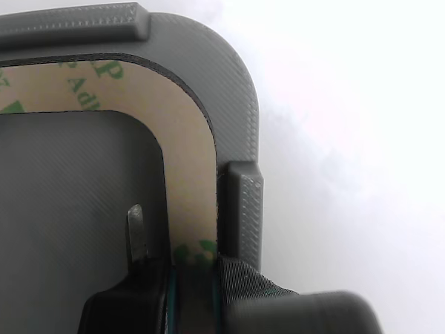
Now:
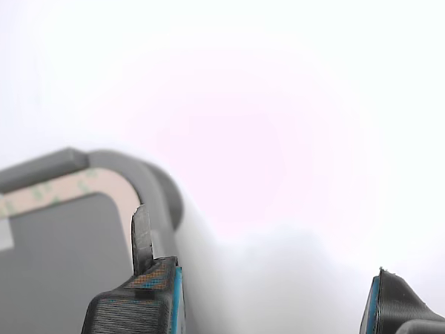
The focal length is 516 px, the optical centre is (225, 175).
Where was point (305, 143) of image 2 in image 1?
[427, 82]
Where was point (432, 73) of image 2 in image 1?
out of view
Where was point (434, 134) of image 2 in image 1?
out of view
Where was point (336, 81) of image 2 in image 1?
out of view
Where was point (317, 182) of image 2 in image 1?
[427, 134]
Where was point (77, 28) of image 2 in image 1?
out of view
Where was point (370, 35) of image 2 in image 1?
out of view
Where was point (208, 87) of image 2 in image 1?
out of view
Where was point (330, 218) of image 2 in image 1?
[427, 184]
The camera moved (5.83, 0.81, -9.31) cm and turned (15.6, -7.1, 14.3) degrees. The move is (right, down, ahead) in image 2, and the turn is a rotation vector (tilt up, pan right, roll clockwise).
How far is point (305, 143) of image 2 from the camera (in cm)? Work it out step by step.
Same point in image 1: (427, 82)
Lens distortion: too large to triangulate
Depth ~ 28.4 cm
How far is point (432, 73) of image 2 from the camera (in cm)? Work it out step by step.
Same point in image 1: out of view, so can't triangulate
Depth ~ 27.6 cm
